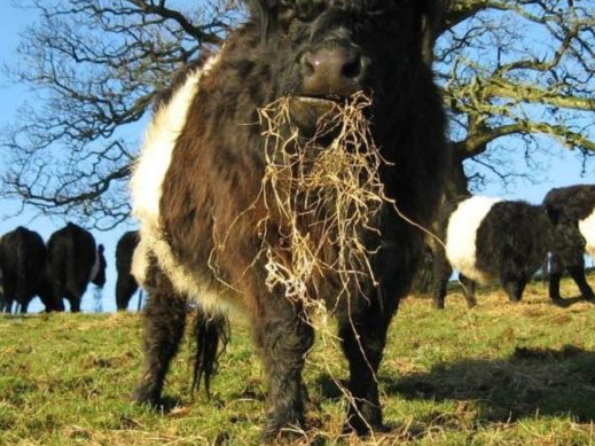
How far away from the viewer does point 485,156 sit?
2250 cm

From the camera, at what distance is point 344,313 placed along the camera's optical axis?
5.76m

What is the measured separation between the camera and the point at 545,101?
66.0 ft

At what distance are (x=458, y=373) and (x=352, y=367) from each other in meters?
2.59

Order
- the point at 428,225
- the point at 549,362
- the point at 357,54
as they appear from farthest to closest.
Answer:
the point at 549,362 → the point at 428,225 → the point at 357,54

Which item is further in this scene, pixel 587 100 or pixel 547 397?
pixel 587 100

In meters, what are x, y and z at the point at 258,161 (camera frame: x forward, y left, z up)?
(5.65, 0.21, 0.33)

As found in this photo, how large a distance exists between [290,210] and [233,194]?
16.5 inches

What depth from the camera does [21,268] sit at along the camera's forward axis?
25.3 metres

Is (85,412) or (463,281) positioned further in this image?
(463,281)

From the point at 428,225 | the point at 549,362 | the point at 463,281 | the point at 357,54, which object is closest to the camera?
the point at 357,54

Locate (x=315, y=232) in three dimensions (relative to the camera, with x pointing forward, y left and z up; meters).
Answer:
(5.56, -0.10, -0.05)

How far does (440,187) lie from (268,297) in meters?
1.36

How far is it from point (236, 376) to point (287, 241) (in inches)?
117

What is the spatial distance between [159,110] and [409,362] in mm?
3028

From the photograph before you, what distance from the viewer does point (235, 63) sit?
239 inches

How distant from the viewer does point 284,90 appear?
5434mm

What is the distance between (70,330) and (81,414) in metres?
7.00

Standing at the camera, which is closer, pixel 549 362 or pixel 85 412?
pixel 85 412

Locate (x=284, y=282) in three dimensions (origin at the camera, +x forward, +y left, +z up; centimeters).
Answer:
(538, 6, -31)

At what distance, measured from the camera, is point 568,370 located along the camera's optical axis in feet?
26.7

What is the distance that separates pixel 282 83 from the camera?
18.0 ft

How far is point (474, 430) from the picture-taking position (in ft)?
19.3
